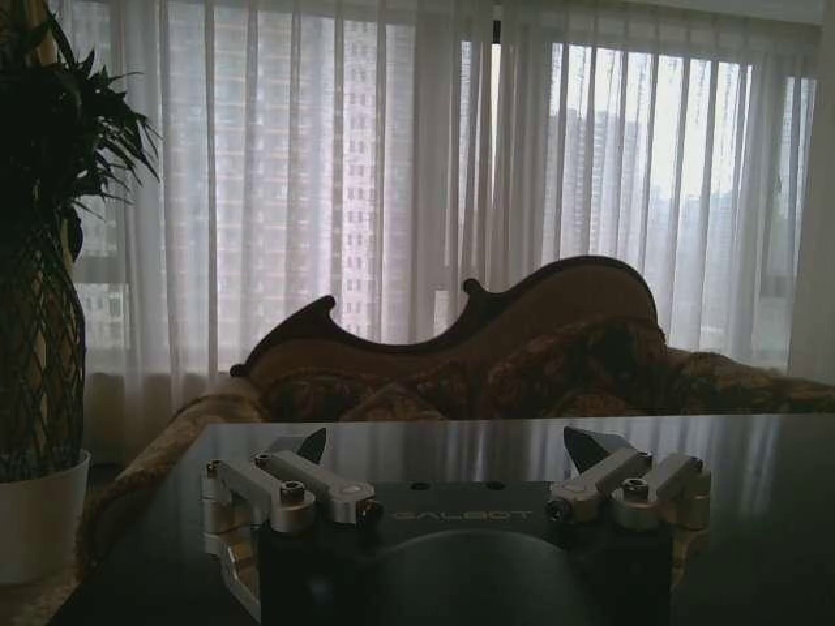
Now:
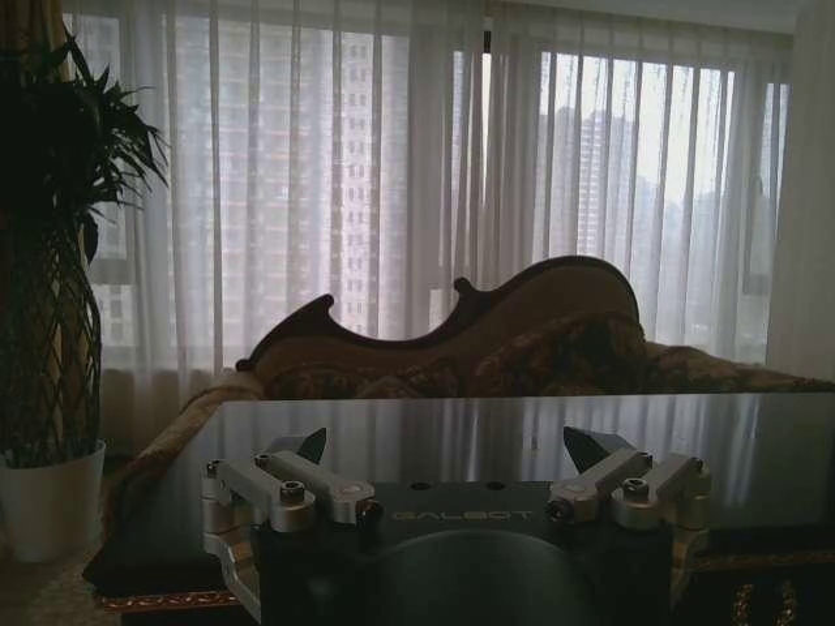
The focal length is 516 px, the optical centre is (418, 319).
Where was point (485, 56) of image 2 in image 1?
[495, 47]
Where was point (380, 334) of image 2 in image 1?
[383, 337]
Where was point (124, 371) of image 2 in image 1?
[113, 374]
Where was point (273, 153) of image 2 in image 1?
[272, 152]
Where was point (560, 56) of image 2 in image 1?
[572, 47]
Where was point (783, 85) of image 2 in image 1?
[804, 79]
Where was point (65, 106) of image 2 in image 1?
[45, 90]
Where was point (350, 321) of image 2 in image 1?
[351, 322]
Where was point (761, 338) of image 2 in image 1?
[782, 343]
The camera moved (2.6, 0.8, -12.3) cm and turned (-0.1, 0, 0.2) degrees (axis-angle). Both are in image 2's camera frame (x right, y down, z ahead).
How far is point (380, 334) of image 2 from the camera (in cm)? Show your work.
Match in image 1: (383, 337)
Lens distortion: small
Corrected for the turn = (383, 337) rotated by (0.1, 0, -0.2) degrees = (383, 336)
Disparity in x = 383 − 380 = 3 px, too small to triangulate
Estimated depth ≈ 265.3 cm
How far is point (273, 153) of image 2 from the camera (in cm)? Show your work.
Match in image 1: (272, 152)
Lens distortion: small
Corrected for the turn = (272, 152) rotated by (0.1, 0, -0.2) degrees = (271, 152)
Disparity in x = 271 − 273 = -2 px, too small to triangulate
Estimated depth ≈ 247.8 cm
